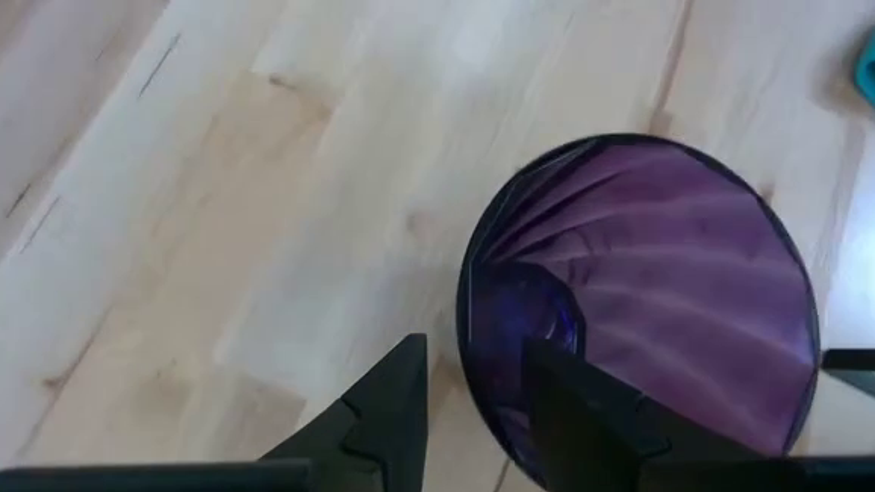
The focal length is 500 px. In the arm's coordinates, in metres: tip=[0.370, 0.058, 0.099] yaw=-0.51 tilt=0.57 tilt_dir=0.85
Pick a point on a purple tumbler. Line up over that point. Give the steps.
Purple tumbler: at (632, 264)
Where the gripper would land: (430, 365)
Gap right in the picture: about 0.045 m
Gap up in the picture: about 0.025 m
Picture right, in the arm's axes = (cos(yaw), sin(yaw)) = (cos(-0.51), sin(-0.51)) = (0.873, -0.488)
Picture up, in the arm's axes = (-sin(yaw), cos(yaw)) = (0.488, 0.873)
Move = gap right * picture right + gap up * picture up = 0.045 * (0.873, -0.488) + 0.025 * (0.488, 0.873) = (0.051, 0.000) m
New position = tip + move = (0.370, 0.058) + (0.051, 0.000) = (0.421, 0.058) m
Length of the move = sqrt(0.051^2 + 0.000^2) = 0.051 m
Lined up before the move (within 0.02 m)? 0.051 >= 0.02, so no
